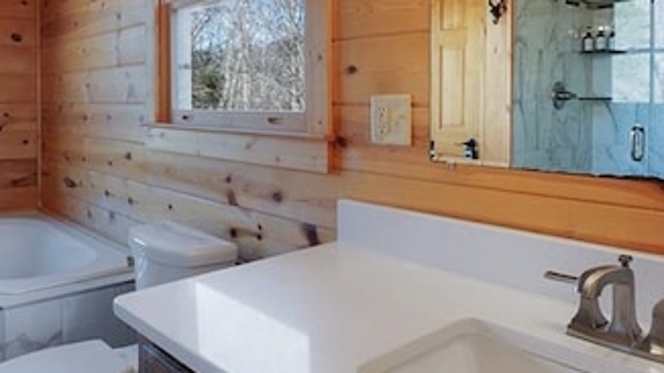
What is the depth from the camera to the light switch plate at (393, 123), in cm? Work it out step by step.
Edges: (391, 94), (391, 145)
Physical span across the view ≈ 12.1 cm
Span in pixels = 145 - 94 = 51 px
Focal length ≈ 590 px
Depth = focal length · physical span / span in pixels = 590 · 12.1 / 51 = 140.0 cm
